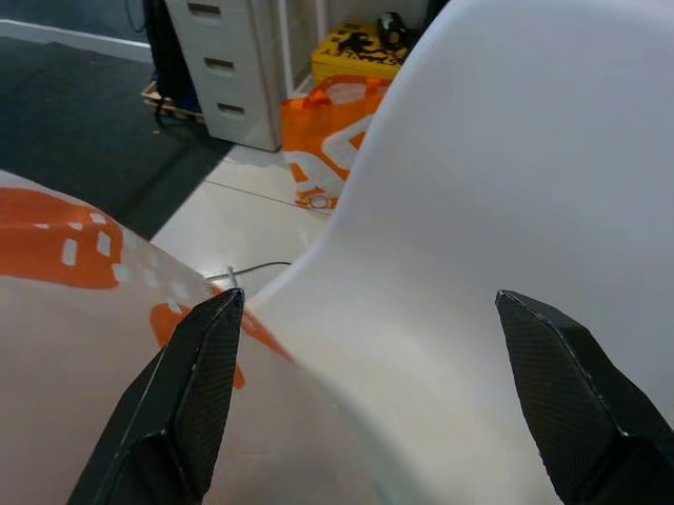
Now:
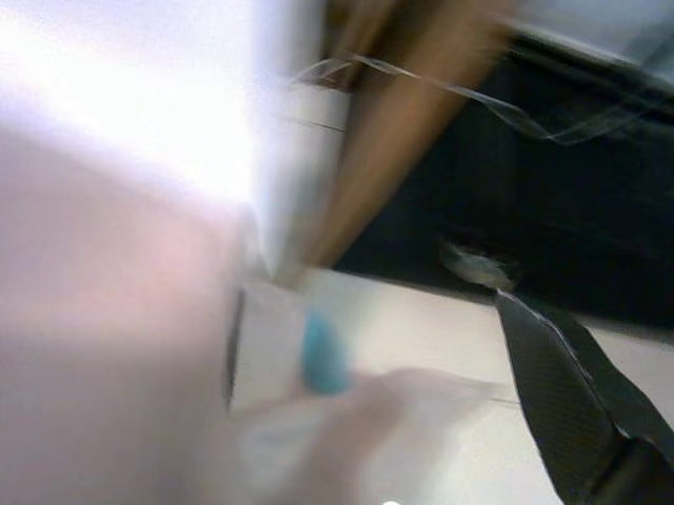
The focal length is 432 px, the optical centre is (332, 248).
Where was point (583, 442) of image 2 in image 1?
on the gripper
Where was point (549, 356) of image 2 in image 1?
on the gripper
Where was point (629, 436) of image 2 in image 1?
on the gripper
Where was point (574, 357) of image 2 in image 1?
on the gripper
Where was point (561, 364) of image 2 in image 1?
on the gripper
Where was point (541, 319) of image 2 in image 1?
on the gripper
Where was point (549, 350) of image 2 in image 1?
on the gripper
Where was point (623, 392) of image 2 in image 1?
on the gripper
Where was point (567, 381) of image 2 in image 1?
on the gripper
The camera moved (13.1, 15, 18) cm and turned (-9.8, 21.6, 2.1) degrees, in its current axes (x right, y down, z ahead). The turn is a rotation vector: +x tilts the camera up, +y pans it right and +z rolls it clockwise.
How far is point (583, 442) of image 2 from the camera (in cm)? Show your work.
Match in image 1: it moves with the camera, so can't triangulate
Depth by eye: about 7.3 cm
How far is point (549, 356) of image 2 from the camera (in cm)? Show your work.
Match in image 1: it moves with the camera, so can't triangulate
Depth by eye: about 8.4 cm
